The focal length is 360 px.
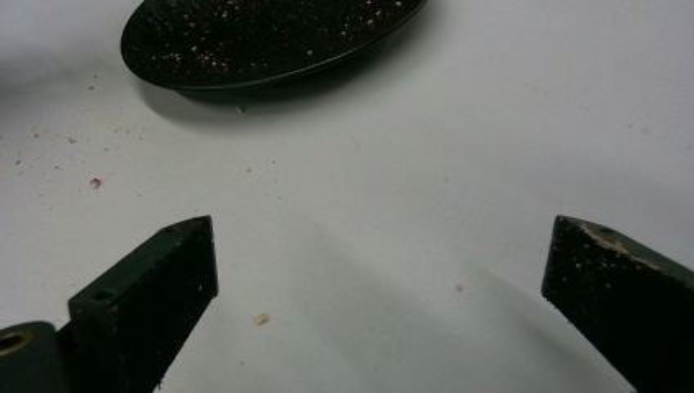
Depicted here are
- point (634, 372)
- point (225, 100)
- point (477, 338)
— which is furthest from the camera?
point (225, 100)

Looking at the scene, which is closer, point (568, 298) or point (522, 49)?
point (568, 298)

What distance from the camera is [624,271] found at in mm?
66

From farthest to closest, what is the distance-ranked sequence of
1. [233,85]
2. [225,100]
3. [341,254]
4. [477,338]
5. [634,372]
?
[225,100], [233,85], [341,254], [477,338], [634,372]

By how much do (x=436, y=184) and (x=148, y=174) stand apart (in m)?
0.140

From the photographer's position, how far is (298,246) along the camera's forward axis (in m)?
0.138

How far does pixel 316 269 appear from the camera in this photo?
13.1 centimetres

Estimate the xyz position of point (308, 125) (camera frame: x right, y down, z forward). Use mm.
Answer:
(-19, -36, 179)

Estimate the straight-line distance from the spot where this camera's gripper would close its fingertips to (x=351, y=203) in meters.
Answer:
0.034

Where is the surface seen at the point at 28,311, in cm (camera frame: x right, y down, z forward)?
(-12.6, 4.6, 14.1)

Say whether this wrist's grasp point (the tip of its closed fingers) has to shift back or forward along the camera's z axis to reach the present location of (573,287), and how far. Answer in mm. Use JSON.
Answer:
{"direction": "back", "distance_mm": 34}

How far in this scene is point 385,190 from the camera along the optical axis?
0.481ft

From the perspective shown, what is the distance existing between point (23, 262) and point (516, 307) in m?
0.202

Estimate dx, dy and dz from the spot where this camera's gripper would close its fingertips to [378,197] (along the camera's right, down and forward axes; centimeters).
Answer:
(0.5, -0.8, 3.3)

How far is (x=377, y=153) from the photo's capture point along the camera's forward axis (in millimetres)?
160

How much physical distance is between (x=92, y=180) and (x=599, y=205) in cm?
22.9

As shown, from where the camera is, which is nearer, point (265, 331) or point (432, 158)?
point (265, 331)

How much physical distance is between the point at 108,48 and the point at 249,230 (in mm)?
230

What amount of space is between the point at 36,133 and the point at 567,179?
29.0 centimetres

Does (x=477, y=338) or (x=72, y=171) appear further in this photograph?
(x=72, y=171)

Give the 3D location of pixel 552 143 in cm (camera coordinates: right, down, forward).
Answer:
(8.6, -2.2, 14.6)

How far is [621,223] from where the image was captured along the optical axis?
0.398ft

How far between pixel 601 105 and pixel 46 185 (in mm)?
274

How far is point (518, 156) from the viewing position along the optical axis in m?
0.146

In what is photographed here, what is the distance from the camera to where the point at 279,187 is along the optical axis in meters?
0.158

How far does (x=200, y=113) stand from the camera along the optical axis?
201 mm

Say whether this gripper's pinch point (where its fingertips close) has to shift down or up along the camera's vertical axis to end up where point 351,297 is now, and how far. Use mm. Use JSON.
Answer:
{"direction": "down", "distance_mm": 26}
